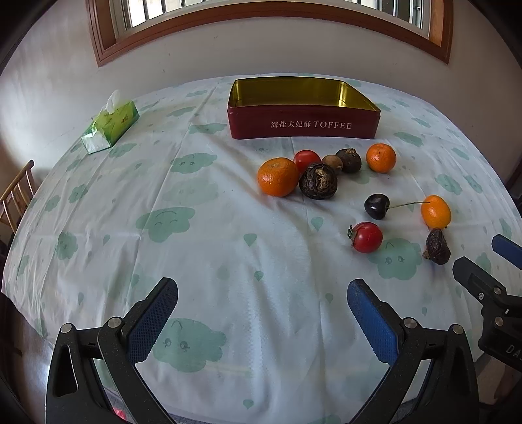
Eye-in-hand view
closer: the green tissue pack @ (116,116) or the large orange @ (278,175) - The large orange.
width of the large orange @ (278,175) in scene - 4 cm.
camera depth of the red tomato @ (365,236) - 15 cm.
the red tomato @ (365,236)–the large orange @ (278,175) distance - 10 cm.
